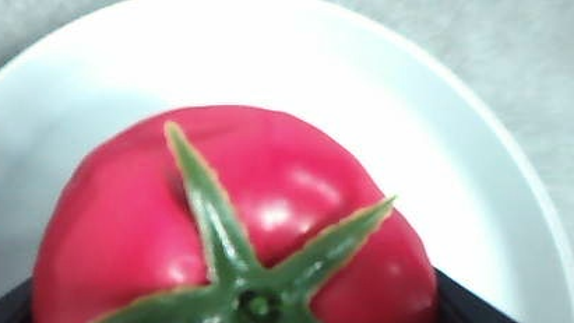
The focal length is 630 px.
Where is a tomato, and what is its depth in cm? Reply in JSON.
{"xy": [126, 237], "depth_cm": 10.4}
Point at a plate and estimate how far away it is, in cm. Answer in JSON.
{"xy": [298, 55], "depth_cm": 20.5}
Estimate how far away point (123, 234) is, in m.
0.104
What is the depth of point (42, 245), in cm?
11.6
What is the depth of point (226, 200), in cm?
10.4
